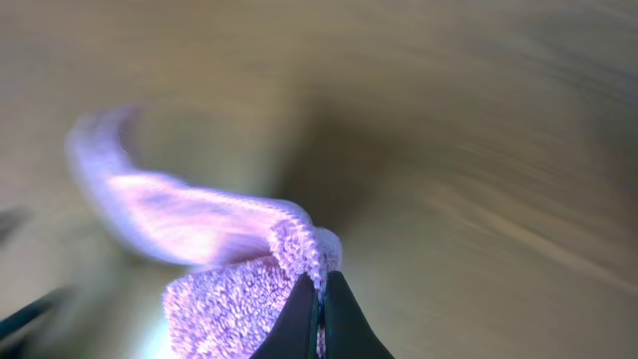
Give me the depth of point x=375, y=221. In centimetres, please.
36.3 cm
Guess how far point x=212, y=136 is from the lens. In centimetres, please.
40.4 cm
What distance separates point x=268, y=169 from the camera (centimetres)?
38.8 cm
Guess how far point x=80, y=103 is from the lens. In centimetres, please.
43.7 cm
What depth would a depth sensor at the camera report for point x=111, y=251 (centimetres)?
39.9 cm
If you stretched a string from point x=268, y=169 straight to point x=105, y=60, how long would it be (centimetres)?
28.4 cm
